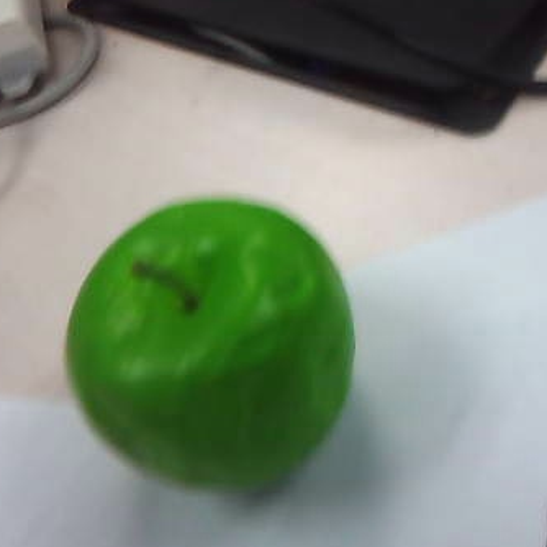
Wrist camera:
How much further along its pointing direction must the tool tip go to reach the level of the apple at (208,349)? Answer in a sentence. Answer: In the pointing direction, the distance still to close between the jaws and the apple at (208,349) is 7.6 cm.
In this picture, the apple at (208,349) is left of the gripper or right? Answer in a sentence. Answer: In the photo, the apple at (208,349) is found to the left of the gripper.
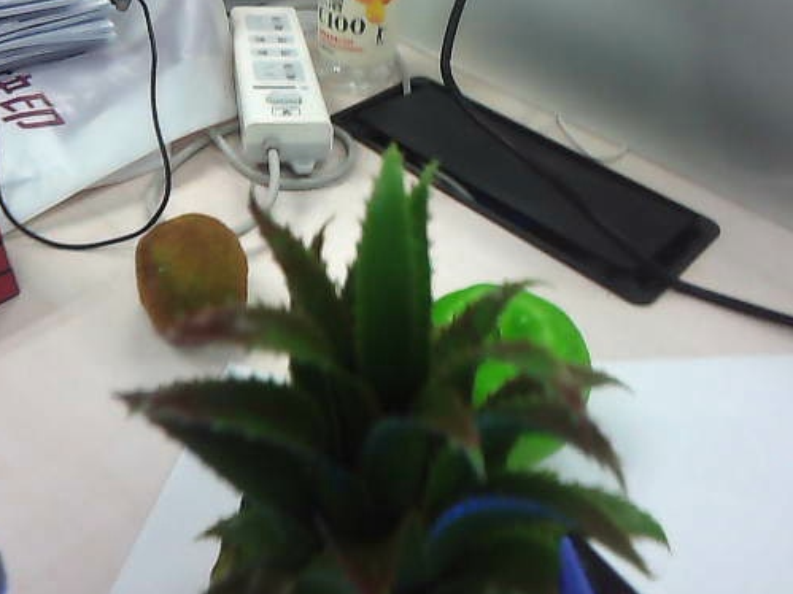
How much further along its pointing direction must the tool tip go to reach the level of the white power strip? Answer in a sentence. Answer: In the pointing direction, the distance still to close between the jaws and the white power strip is 38.7 cm.
